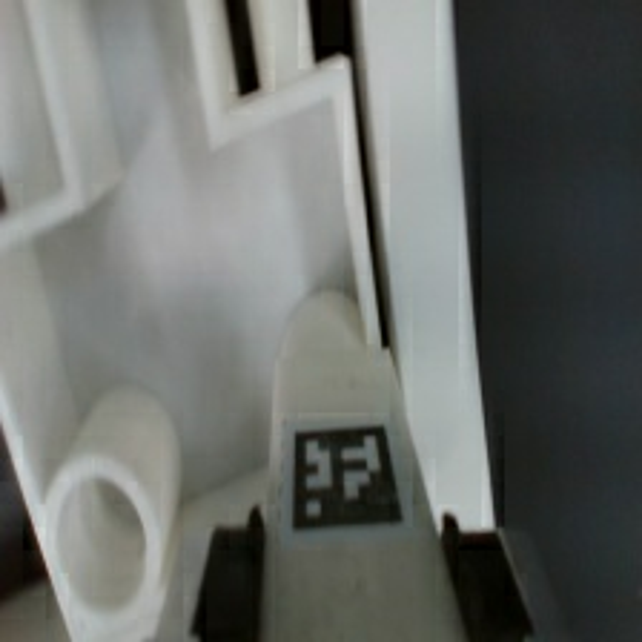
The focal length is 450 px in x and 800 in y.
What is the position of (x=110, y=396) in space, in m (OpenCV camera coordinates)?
(-0.071, 0.015, 0.150)

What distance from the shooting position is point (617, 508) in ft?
0.554

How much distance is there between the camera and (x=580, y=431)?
162 mm

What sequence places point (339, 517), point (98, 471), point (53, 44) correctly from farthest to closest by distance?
point (98, 471)
point (53, 44)
point (339, 517)

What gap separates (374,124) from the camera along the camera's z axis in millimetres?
114

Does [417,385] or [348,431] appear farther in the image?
[417,385]

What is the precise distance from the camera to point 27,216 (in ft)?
0.377

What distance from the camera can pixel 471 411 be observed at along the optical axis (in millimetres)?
127

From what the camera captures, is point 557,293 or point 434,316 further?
point 557,293

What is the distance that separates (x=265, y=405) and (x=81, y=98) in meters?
0.075

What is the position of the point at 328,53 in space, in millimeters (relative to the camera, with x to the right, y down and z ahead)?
(1, -44, 134)

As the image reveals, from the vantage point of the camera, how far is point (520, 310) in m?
0.153

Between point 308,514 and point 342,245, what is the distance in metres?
0.073

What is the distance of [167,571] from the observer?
0.143 metres

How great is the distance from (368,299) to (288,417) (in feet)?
0.117

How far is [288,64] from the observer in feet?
0.394

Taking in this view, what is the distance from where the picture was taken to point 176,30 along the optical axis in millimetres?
133

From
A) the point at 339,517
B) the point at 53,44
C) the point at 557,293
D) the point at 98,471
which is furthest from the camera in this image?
the point at 557,293

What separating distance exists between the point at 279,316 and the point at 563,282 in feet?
0.312

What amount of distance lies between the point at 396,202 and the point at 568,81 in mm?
66

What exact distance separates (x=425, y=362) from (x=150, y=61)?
0.308ft

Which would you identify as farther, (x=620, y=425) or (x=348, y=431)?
(x=620, y=425)

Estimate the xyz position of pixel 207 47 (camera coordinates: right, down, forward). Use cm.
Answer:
(-2.9, -3.7, 11.0)
